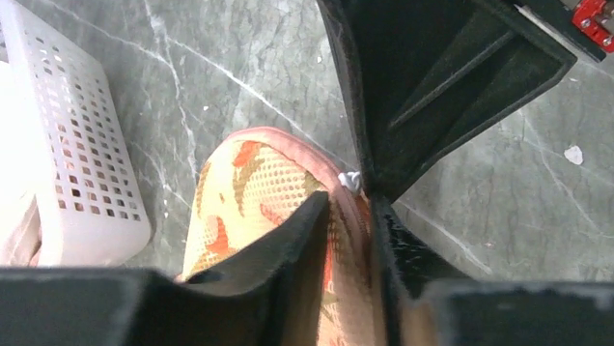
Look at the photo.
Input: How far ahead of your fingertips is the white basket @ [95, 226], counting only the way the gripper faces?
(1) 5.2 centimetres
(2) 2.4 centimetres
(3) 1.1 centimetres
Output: (1) 5.2 centimetres
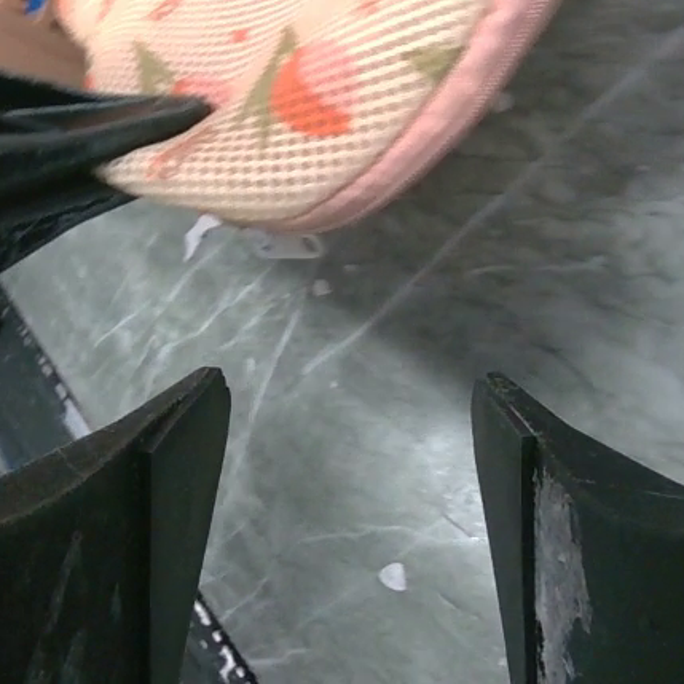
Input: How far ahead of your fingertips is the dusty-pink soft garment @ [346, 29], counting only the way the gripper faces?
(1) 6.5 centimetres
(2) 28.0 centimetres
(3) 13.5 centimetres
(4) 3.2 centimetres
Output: (1) 6.5 centimetres
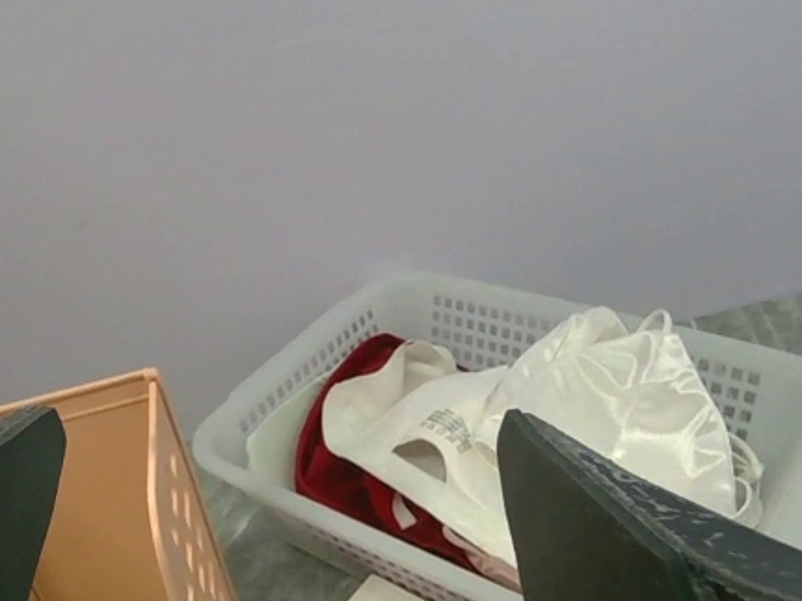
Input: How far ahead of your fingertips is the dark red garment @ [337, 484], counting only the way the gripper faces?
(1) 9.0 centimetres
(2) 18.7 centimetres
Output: (2) 18.7 centimetres
